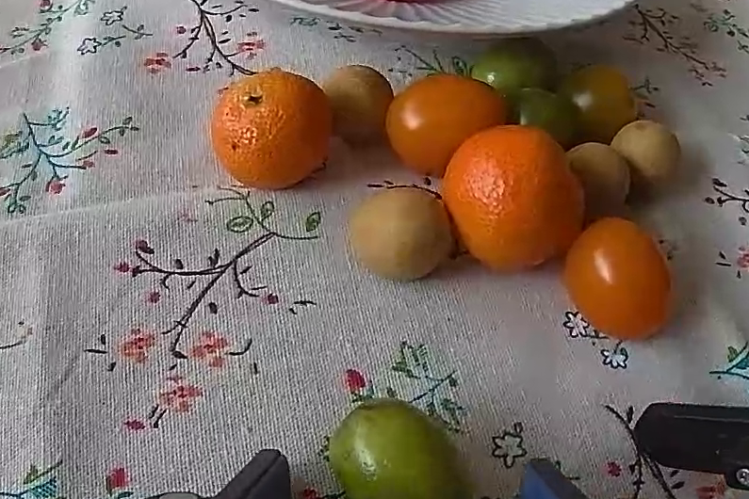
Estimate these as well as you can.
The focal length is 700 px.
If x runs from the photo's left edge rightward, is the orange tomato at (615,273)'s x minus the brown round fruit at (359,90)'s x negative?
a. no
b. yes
a

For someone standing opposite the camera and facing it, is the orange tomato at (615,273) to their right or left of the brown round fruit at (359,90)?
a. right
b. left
b

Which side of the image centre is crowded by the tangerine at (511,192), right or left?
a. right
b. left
a

